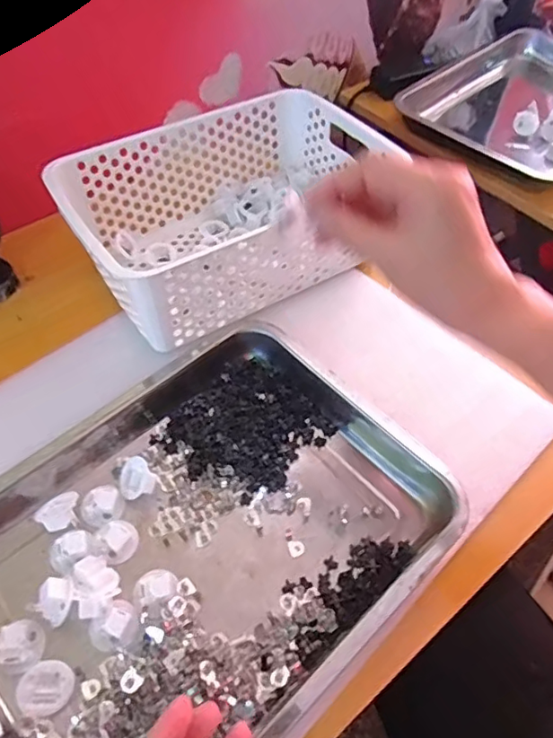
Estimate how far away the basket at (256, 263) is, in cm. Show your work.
Edges: (104, 282), (399, 148)
True size ≈ 35.6 cm
Apparent size = √((399 − 104)² + (282 − 148)²) = 324 px
Focal length ≈ 550 px
Distance from the camera = focal length × true size / apparent size = 550 × 35.6 / 324 = 60.4 cm
